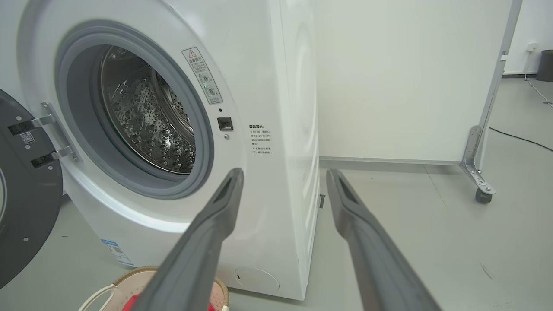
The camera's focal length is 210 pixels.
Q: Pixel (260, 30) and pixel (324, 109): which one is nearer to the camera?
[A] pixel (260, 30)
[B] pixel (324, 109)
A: A
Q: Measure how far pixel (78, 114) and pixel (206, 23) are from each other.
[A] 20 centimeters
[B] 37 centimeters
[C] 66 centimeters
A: B
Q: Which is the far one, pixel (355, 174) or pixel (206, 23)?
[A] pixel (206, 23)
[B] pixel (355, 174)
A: B
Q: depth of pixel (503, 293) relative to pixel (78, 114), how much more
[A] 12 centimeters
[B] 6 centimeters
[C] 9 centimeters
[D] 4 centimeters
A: B
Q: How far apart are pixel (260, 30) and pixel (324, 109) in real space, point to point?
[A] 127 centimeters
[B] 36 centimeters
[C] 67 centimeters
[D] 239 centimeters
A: C
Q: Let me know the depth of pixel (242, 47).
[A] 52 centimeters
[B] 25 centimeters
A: B
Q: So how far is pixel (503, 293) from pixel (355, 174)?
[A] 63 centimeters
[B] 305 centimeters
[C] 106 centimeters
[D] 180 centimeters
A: A
